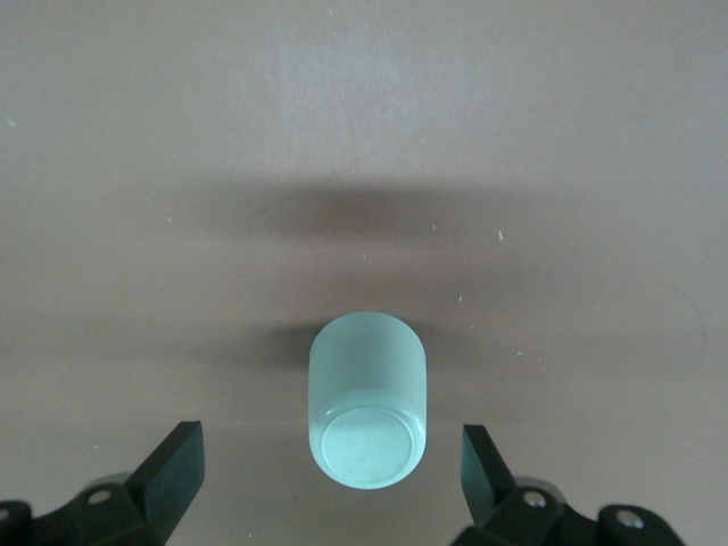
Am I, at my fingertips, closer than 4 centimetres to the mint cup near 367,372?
No.
